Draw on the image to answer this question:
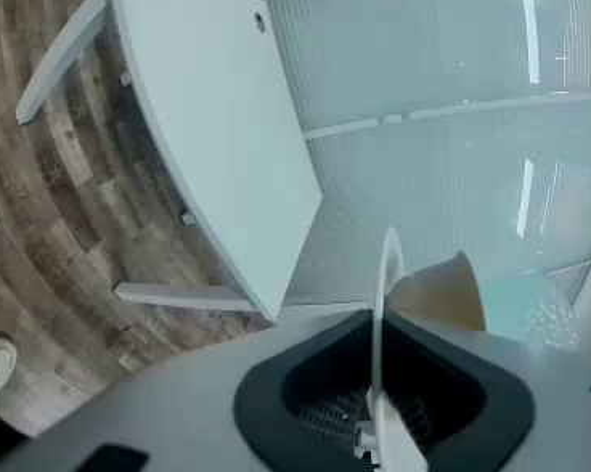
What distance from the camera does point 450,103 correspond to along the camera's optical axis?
2.360 ft

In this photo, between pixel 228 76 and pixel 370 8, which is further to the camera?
pixel 370 8

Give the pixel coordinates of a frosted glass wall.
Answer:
(472, 32)

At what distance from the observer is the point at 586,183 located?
2.101ft

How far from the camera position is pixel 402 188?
1.003m

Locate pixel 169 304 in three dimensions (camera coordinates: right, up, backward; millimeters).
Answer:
(-407, -219, -788)

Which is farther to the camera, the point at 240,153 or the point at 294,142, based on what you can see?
the point at 294,142

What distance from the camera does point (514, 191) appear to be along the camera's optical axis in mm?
828

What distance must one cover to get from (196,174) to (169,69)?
19.0cm

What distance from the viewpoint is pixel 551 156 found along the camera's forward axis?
2.162 feet

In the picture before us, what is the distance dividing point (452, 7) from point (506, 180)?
2.635 feet

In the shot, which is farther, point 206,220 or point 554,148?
point 554,148

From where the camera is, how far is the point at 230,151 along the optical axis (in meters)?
0.534

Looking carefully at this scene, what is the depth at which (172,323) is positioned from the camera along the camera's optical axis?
1.154 m

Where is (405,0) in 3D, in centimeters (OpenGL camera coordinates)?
(32.1, 82.7, -55.2)

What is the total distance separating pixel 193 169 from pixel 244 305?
0.339 metres

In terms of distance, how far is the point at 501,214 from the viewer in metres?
0.919

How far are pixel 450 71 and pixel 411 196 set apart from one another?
0.575 metres
